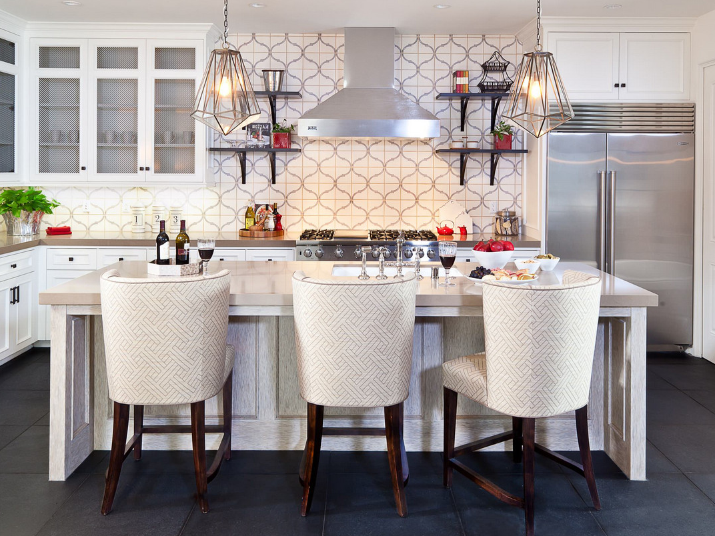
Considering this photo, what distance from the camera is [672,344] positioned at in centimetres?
501

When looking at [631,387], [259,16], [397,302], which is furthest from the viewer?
[259,16]

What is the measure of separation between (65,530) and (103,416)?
74 cm

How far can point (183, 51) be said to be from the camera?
502 cm

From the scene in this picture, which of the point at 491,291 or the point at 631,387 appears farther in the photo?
the point at 631,387

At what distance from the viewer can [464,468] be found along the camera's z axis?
266 centimetres

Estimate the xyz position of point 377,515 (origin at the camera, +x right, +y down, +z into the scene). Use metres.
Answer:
(0.07, 0.95, 2.54)

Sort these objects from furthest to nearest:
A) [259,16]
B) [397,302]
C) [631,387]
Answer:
[259,16] → [631,387] → [397,302]

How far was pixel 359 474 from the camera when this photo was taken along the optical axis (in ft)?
9.48

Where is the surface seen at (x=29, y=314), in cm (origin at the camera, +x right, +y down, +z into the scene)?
(-237, 33, 474)

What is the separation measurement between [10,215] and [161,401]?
3.14 m

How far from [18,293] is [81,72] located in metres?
1.73

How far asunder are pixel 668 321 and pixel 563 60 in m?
2.08

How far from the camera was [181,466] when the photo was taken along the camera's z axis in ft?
9.69

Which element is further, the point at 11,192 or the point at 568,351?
the point at 11,192

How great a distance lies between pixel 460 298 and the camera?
8.91 feet

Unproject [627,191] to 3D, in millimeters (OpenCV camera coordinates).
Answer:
(1973, -559, 4905)

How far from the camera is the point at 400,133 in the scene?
15.2ft

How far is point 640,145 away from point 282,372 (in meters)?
3.33

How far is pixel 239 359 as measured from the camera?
3.04m

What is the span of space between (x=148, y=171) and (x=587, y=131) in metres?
3.29

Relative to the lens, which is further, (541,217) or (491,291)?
(541,217)

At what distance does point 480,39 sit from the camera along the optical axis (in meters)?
5.34
